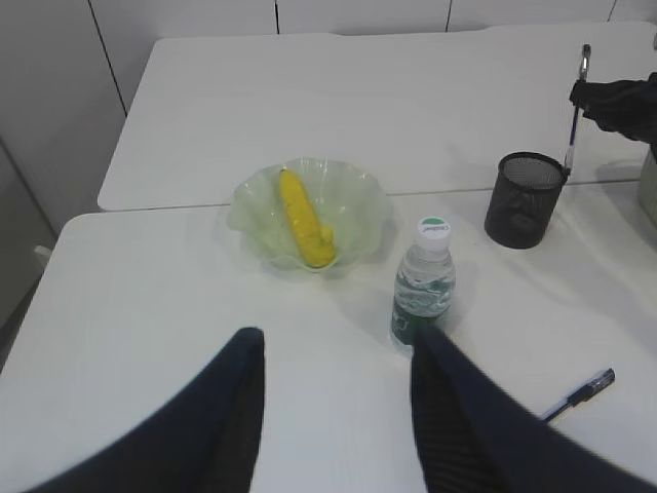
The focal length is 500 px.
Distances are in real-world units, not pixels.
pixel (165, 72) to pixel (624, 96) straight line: 86.1 centimetres
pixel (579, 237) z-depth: 70.5 centimetres
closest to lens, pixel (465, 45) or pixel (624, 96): Pixel (624, 96)
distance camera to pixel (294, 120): 92.8 centimetres
